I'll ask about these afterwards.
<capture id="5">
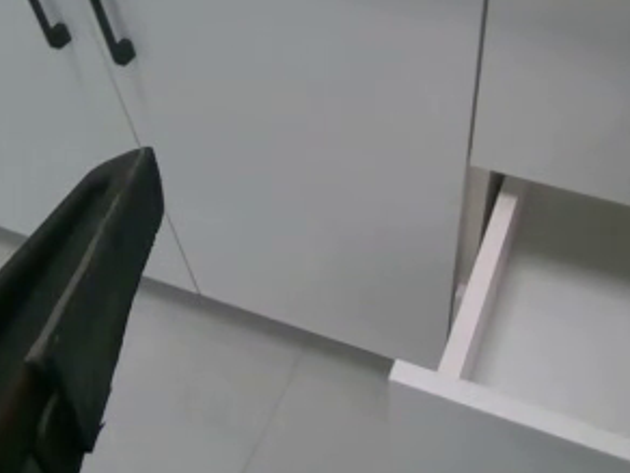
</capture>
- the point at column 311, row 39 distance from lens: 59 cm
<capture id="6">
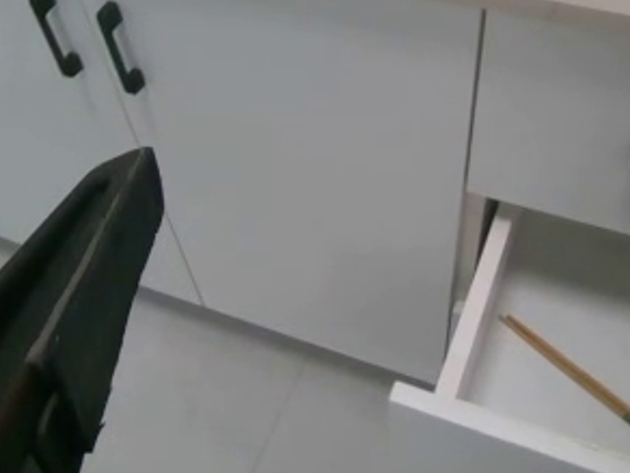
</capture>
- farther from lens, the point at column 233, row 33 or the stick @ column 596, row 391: the stick @ column 596, row 391
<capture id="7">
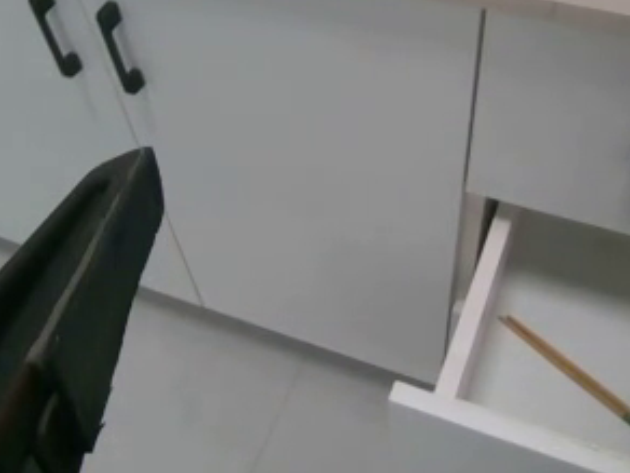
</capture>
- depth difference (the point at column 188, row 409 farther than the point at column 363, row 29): 56 cm
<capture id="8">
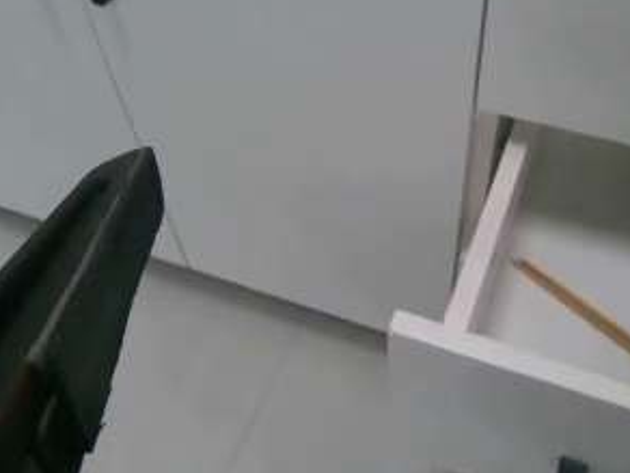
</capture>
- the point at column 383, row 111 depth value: 63 cm
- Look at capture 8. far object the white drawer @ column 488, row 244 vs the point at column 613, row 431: the white drawer @ column 488, row 244
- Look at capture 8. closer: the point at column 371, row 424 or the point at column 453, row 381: the point at column 453, row 381
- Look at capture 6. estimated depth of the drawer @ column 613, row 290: 78 cm
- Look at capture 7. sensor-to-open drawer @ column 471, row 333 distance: 62 cm
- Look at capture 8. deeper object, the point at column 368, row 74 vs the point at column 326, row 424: the point at column 326, row 424
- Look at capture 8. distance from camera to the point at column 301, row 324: 106 cm
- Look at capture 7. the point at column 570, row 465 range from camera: 52 cm
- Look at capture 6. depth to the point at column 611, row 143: 55 cm
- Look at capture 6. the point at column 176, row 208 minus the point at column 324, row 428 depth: -18 cm
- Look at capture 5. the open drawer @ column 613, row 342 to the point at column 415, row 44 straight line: 37 cm
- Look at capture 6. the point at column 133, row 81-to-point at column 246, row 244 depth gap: 20 cm
